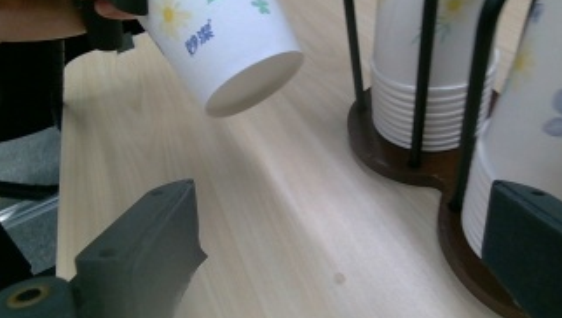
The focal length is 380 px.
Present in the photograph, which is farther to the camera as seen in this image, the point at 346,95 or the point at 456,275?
the point at 346,95

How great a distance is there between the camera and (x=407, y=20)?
0.182 meters

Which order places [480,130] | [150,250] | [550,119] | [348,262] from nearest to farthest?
[150,250]
[550,119]
[480,130]
[348,262]

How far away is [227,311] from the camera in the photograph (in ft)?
0.647

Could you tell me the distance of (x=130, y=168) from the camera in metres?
0.299

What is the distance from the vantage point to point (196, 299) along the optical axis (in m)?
0.206

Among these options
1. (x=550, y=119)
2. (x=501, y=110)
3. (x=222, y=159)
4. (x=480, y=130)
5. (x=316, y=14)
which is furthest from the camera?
(x=316, y=14)

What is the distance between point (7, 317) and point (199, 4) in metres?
0.130

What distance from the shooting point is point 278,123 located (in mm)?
299

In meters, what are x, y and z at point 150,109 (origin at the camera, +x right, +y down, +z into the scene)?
(-0.117, -0.045, 0.353)

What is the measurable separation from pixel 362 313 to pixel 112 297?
14.3cm

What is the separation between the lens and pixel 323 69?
0.339 meters

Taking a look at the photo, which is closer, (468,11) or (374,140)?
(468,11)

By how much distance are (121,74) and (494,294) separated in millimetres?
394

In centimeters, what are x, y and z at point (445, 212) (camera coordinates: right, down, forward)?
(8.8, 2.8, 19.6)

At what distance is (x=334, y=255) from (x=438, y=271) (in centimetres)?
5.5

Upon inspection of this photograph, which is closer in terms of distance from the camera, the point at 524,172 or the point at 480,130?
the point at 524,172

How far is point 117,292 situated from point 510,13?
1.309 feet

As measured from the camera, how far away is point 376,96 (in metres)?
0.233

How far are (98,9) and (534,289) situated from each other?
257 millimetres

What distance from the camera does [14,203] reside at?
1.315m

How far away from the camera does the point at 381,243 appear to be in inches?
8.02

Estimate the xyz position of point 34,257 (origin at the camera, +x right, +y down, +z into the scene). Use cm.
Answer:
(-71.3, 28.7, 113.0)
